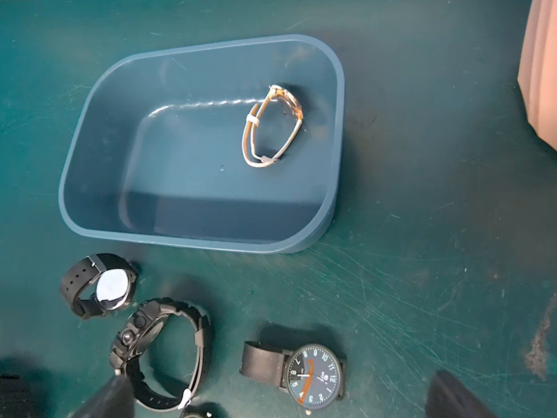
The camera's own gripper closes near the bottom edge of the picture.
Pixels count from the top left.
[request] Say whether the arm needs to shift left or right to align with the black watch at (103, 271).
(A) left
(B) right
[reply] A
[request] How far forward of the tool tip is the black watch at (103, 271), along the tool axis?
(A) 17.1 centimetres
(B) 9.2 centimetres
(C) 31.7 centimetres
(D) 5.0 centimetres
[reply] A
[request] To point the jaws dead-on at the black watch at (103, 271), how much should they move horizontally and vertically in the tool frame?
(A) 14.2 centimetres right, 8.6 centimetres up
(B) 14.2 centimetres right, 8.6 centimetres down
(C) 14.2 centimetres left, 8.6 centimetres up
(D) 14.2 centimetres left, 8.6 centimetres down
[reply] D
